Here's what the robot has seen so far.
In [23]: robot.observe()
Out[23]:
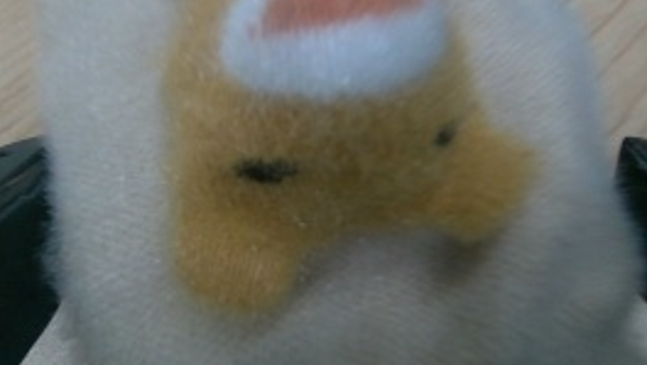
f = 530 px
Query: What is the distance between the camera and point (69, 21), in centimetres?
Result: 10
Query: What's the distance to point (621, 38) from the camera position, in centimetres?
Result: 11
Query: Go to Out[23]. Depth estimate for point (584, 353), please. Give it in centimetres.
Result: 9
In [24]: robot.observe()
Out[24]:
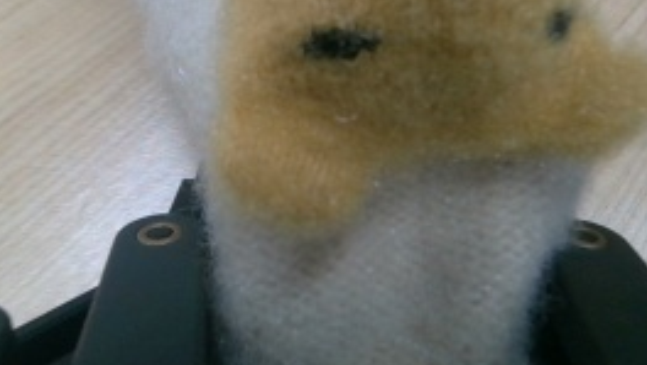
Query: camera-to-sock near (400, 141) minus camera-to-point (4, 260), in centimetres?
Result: -6
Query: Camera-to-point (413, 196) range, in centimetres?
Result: 6
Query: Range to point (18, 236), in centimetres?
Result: 12
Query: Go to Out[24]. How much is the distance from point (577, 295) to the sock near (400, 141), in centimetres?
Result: 3
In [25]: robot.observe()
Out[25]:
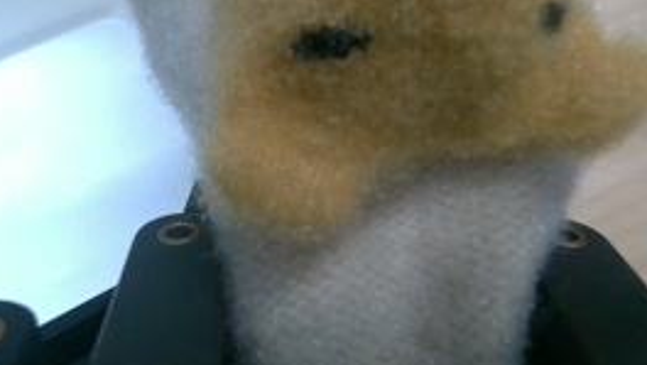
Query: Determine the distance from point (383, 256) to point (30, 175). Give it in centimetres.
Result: 24
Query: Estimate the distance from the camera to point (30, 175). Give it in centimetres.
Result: 26
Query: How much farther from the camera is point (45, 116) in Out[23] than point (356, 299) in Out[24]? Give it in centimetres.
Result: 3
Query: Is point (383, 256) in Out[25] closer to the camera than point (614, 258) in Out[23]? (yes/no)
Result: yes
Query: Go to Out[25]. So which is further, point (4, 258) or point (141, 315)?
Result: point (4, 258)
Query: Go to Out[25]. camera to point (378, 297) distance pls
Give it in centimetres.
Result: 6
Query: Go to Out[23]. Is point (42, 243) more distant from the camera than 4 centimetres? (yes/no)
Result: yes
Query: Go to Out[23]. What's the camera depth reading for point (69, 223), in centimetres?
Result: 8
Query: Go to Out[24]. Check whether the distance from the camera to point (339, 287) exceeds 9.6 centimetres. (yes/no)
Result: no
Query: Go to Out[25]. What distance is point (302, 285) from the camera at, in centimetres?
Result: 7
